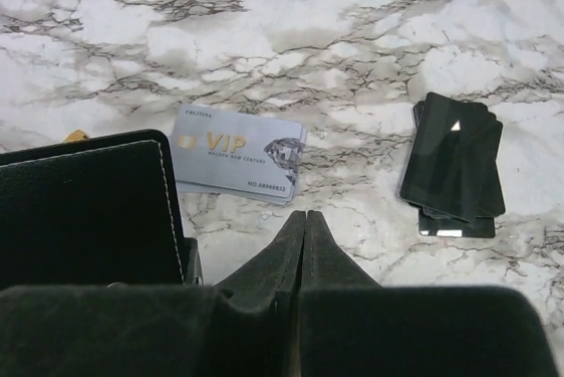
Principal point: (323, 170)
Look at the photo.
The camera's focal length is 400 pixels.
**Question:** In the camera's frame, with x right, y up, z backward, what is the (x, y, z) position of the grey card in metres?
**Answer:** -0.058, 0.011, -0.266

